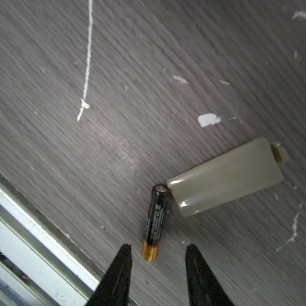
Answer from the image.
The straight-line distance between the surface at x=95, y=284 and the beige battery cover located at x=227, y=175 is 5 inches.
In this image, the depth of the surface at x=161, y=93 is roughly 4 inches.
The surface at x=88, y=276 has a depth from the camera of 5 inches.
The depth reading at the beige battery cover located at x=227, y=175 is 3 inches.
